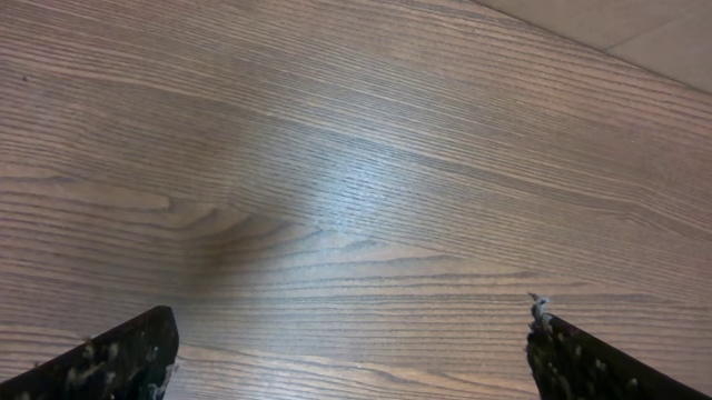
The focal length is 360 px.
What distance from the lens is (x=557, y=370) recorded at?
8.2 centimetres

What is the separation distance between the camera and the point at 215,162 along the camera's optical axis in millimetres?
316

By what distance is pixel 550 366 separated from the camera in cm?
8.5

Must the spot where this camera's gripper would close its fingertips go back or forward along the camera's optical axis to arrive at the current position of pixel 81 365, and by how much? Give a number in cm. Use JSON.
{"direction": "back", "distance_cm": 3.1}

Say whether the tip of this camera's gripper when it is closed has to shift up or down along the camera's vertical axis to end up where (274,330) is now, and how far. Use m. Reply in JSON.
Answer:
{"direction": "down", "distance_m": 0.087}

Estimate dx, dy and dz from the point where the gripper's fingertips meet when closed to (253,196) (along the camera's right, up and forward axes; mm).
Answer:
(-93, 38, 229)

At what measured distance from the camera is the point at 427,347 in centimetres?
37.2

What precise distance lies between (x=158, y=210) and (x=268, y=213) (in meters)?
0.092

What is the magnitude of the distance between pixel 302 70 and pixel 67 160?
0.208 meters

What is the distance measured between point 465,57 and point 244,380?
381mm

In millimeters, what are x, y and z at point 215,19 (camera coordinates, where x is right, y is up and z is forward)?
(-124, 158, 311)

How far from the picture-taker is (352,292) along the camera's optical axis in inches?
13.79

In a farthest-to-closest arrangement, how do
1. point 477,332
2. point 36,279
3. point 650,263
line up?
point 650,263, point 477,332, point 36,279

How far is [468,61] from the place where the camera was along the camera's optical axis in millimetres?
369

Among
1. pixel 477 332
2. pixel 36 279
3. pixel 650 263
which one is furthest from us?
pixel 650 263

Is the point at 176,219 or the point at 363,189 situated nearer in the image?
the point at 176,219

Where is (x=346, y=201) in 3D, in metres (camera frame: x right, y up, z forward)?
(-0.011, -0.001, 0.345)

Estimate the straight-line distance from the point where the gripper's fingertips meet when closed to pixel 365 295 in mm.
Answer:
265

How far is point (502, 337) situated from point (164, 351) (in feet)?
1.253

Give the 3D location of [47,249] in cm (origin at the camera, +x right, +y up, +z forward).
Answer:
(-25.1, -3.9, 28.8)

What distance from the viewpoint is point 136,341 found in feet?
0.258

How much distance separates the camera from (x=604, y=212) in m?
0.417

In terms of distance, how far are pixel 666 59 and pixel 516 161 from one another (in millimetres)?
198

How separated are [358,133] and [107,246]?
238 millimetres

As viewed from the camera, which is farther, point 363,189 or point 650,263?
point 650,263

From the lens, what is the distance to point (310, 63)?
1.090 feet

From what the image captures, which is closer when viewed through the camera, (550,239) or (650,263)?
(550,239)
